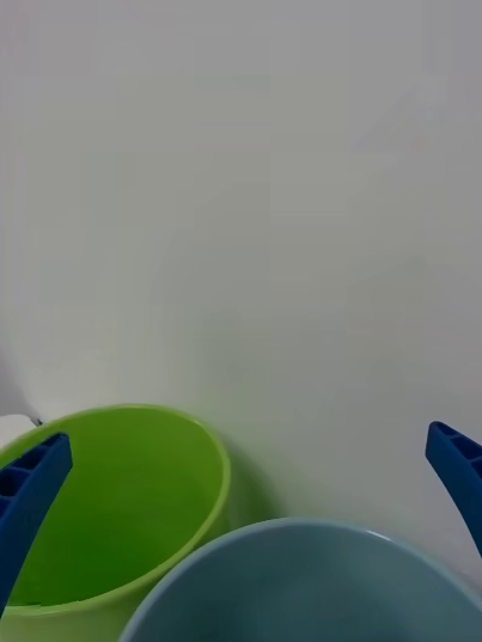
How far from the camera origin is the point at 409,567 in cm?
22.7

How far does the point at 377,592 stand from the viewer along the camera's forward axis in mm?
244

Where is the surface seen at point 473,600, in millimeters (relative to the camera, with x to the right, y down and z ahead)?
(101, 121, 204)

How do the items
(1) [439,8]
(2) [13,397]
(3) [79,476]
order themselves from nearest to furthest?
(1) [439,8] < (3) [79,476] < (2) [13,397]

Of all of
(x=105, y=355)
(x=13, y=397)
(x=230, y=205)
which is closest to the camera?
(x=230, y=205)

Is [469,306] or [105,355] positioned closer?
[469,306]

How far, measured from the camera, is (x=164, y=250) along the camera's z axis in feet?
1.07

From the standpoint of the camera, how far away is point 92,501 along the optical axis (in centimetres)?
37.8

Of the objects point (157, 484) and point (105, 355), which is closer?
point (157, 484)

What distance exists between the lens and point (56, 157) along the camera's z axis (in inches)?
15.72

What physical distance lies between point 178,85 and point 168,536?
33.6 cm

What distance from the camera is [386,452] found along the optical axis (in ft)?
0.80

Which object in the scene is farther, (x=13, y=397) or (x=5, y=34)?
(x=13, y=397)

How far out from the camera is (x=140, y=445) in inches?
14.63

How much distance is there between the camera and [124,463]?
1.236ft

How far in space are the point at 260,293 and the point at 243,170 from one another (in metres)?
0.07

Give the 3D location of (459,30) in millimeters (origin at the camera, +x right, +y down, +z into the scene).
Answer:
(75, -100, 156)

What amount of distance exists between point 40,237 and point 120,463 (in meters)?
0.25

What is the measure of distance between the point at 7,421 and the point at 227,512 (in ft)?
1.99

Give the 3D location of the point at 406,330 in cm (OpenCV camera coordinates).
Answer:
(7.4, 0.4, 21.0)

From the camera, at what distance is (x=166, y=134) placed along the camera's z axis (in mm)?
285

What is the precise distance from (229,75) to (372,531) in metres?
0.24
